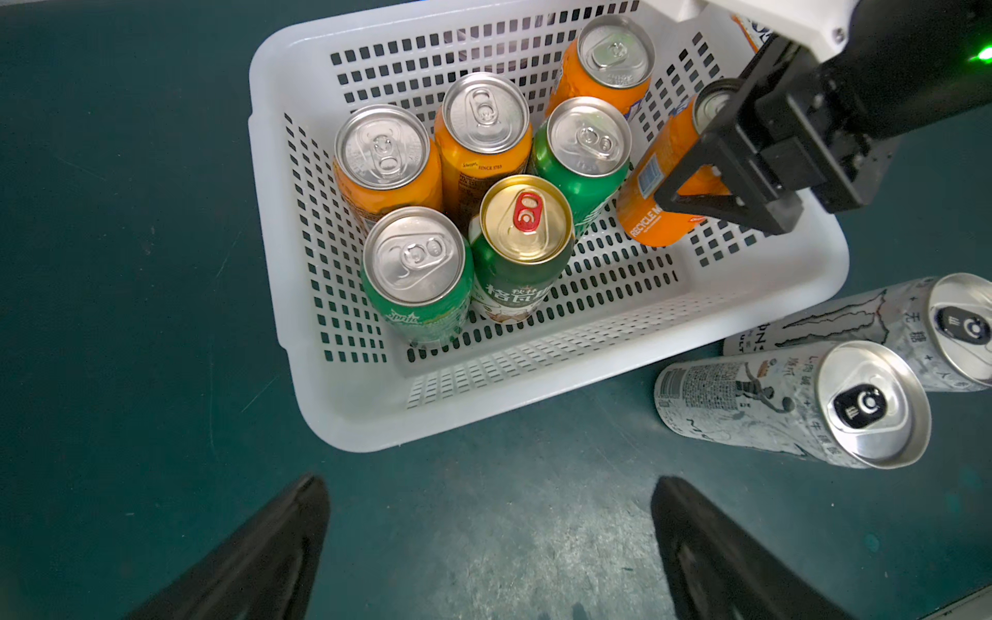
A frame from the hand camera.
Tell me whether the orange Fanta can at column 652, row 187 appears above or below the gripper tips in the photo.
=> Above
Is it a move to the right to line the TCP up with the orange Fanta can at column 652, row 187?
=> Yep
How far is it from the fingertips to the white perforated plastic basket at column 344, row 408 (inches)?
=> 4.8 inches
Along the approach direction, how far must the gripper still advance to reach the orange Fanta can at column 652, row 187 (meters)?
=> 0.185 meters
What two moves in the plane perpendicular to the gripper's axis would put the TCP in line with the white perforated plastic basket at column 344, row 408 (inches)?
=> 3.1 inches to the left; 1.8 inches down
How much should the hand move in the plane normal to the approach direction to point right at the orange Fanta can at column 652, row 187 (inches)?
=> 4.4 inches to the right; 1.7 inches up
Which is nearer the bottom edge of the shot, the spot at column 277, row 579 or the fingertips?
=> The spot at column 277, row 579
